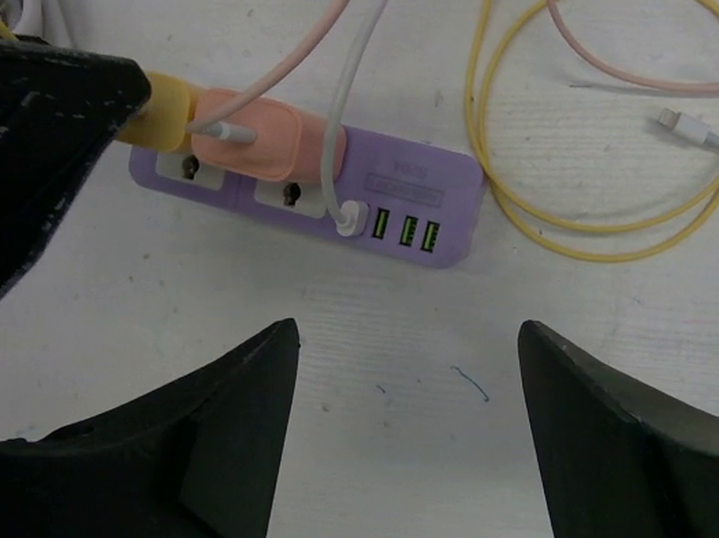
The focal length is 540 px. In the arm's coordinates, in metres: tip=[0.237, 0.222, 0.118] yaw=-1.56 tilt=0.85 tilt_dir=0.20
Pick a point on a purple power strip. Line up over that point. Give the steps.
Purple power strip: pixel (416, 194)
Spot straight below the gripper: (455, 298)
Offset right in the picture ≈ -0.013 m
Offset up in the picture ≈ 0.046 m
Picture right, in the arm's axes = (cos(yaw), sin(yaw)) = (cos(-1.56), sin(-1.56)) = (0.011, -1.000)
Picture up, in the arm's axes = (-sin(yaw), cos(yaw)) = (1.000, 0.011)
Move = offset right × picture right + offset up × picture up = -0.013 × (0.011, -1.000) + 0.046 × (1.000, 0.011) = (0.046, 0.014) m
Goal = tip + move = (0.237, 0.222) + (0.046, 0.014) = (0.283, 0.236) m
Distance to move = √(0.046² + 0.014²) = 0.048 m
Lined up before the move (within 0.02 m)? 0.048 ≥ 0.02, so no
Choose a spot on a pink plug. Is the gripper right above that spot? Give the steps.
Pink plug: pixel (272, 133)
Spot straight below the gripper: (455, 298)
Offset right in the picture ≈ -0.052 m
Offset up in the picture ≈ 0.064 m
Picture right, in the arm's axes = (cos(yaw), sin(yaw)) = (cos(-1.56), sin(-1.56)) = (0.011, -1.000)
Picture up, in the arm's axes = (-sin(yaw), cos(yaw)) = (1.000, 0.011)
Move = offset right × picture right + offset up × picture up = -0.052 × (0.011, -1.000) + 0.064 × (1.000, 0.011) = (0.063, 0.053) m
Goal = tip + move = (0.237, 0.222) + (0.063, 0.053) = (0.300, 0.275) m
Distance to move = √(0.063² + 0.053²) = 0.082 m
Lined up (within 0.02 m)? 0.082 ≥ 0.02, so no
